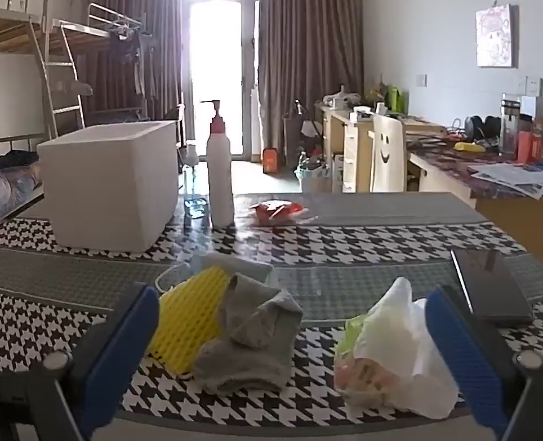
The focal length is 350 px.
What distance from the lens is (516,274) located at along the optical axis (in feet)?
1.276

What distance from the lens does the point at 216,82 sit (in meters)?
3.923

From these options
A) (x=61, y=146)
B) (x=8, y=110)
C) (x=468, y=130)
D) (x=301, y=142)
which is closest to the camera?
(x=61, y=146)

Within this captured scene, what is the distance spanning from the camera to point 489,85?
138.0 centimetres

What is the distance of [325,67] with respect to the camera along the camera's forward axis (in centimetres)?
373.1

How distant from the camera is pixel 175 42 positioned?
356.2cm

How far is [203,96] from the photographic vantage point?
3981 mm

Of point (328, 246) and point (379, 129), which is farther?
point (379, 129)

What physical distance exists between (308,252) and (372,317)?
220mm

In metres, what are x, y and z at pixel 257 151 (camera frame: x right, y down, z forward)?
(-0.180, -0.848, 4.190)

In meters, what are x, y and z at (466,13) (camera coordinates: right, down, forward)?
(1.087, -1.147, 1.451)

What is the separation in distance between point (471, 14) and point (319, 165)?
1736 millimetres

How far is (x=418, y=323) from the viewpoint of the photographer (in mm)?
275

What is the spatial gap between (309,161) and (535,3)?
86.44 inches

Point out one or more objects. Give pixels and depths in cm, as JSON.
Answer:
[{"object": "white plastic bag", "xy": [395, 351], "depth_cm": 24.9}, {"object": "yellow sponge", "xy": [190, 323], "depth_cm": 29.3}, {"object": "red packet", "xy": [276, 210], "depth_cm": 58.4}, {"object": "white pump bottle", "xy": [220, 168], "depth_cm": 53.3}, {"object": "dark phone", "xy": [490, 286], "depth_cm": 35.1}, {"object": "grey sock", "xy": [254, 340], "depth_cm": 28.3}]

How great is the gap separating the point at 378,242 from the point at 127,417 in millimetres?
418

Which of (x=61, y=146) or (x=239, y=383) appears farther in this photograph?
(x=61, y=146)

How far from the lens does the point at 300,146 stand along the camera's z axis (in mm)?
3537
